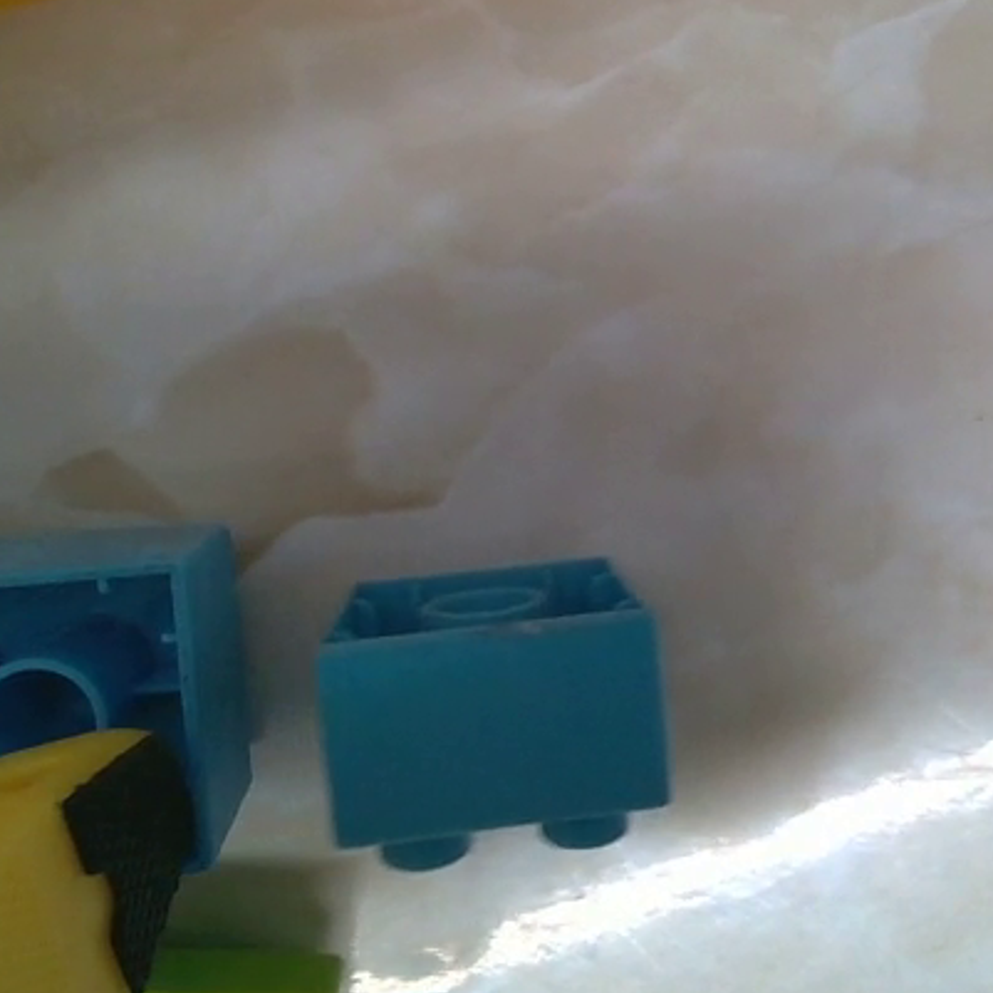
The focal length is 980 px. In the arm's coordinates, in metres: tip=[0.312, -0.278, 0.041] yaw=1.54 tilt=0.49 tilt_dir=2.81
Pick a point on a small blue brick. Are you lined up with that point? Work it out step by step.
Small blue brick: pixel (494, 721)
Spot straight below the gripper: (588, 784)
Error right in the image ≈ -0.009 m
Error up in the image ≈ 0.007 m
Image right, in the arm's axes = (cos(yaw), sin(yaw)) = (cos(1.54), sin(1.54)) = (0.031, 1.000)
Image up, in the arm's axes = (-sin(yaw), cos(yaw)) = (-1.000, 0.031)
Move = error right · image right + error up · image up = -0.009 · (0.031, 1.000) + 0.007 · (-1.000, 0.031) = (-0.007, -0.009) m
Goal = tip + move = (0.312, -0.278) + (-0.007, -0.009) = (0.305, -0.287) m
Distance to move = √((-0.007)² + (-0.009)²) = 0.011 m
Lined up (within 0.02 m)? 0.011 < 0.02, so yes
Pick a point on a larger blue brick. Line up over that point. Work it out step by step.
Larger blue brick: pixel (16, 682)
Spot straight below the gripper: (588, 784)
Error right in the image ≈ -0.058 m
Error up in the image ≈ 0.008 m
Image right, in the arm's axes = (cos(yaw), sin(yaw)) = (cos(1.54), sin(1.54)) = (0.031, 1.000)
Image up, in the arm's axes = (-sin(yaw), cos(yaw)) = (-1.000, 0.031)
Move = error right · image right + error up · image up = -0.058 · (0.031, 1.000) + 0.008 · (-1.000, 0.031) = (-0.010, -0.058) m
Goal = tip + move = (0.312, -0.278) + (-0.010, -0.058) = (0.302, -0.336) m
Distance to move = √((-0.010)² + (-0.058)²) = 0.059 m
Lined up to begin with (within 0.02 m)? 0.059 ≥ 0.02, so no
